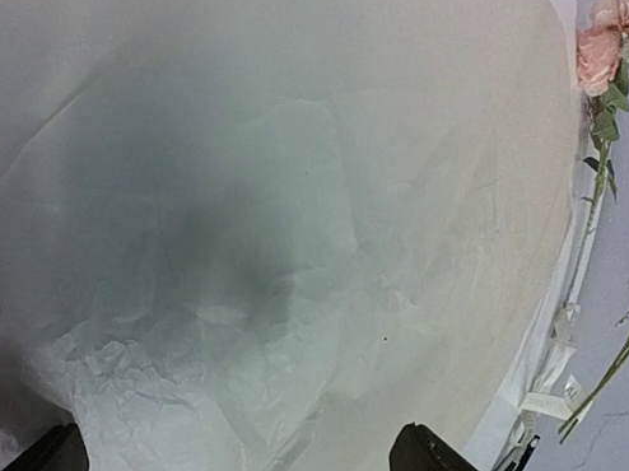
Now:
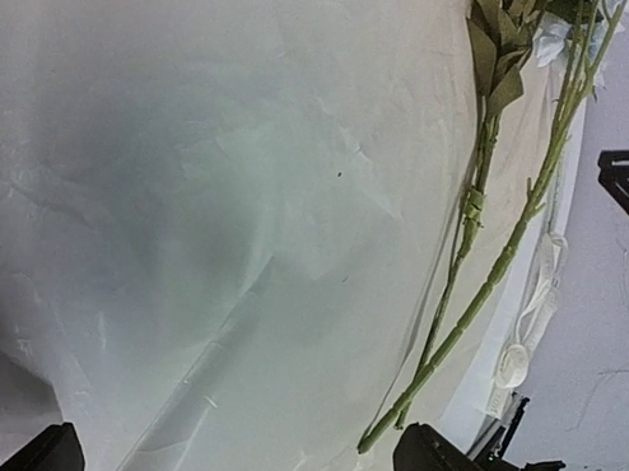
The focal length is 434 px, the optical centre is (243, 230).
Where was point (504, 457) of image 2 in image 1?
out of view
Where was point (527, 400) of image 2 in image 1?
[538, 438]
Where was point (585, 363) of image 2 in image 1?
[593, 406]
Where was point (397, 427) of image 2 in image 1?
hidden
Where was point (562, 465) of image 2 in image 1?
out of view
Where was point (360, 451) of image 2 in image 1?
out of view
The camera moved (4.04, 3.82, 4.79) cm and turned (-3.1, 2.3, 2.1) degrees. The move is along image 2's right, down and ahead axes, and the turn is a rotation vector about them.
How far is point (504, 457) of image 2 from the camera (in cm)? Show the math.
Match in image 1: out of view, so can't triangulate
Depth ≈ 65.2 cm
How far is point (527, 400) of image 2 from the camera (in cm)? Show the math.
Match in image 1: (538, 438)
Lens distortion: too large to triangulate
Depth ≈ 62.7 cm
